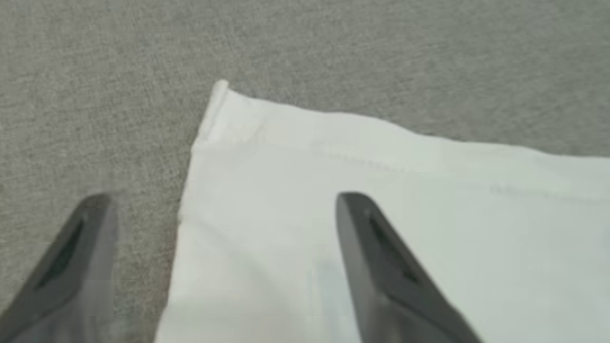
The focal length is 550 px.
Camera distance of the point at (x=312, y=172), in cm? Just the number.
15.5
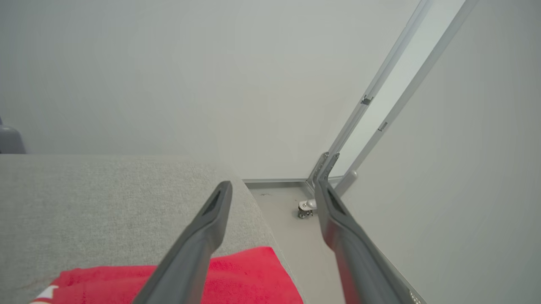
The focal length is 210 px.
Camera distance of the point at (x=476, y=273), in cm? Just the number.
47.2
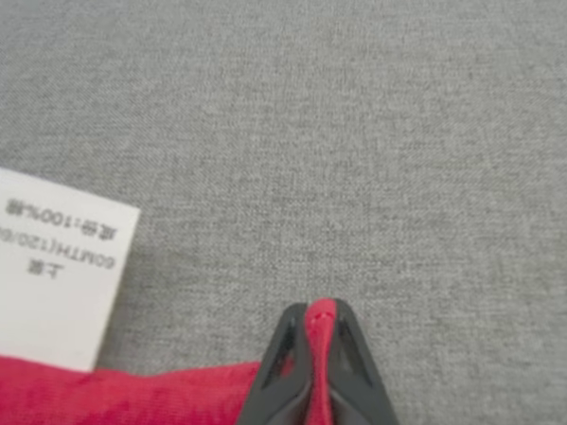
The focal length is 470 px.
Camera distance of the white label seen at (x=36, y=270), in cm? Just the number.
8.3
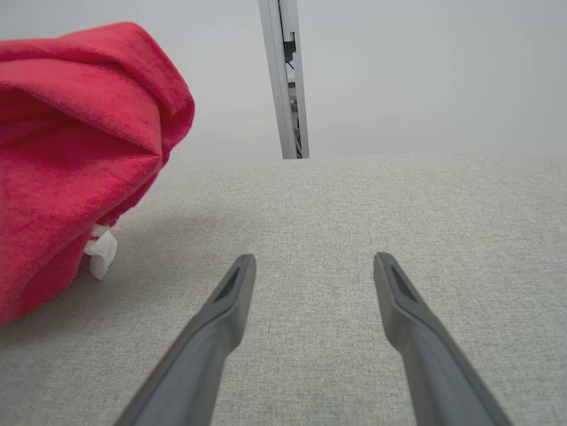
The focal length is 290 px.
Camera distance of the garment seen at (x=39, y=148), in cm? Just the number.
15.0
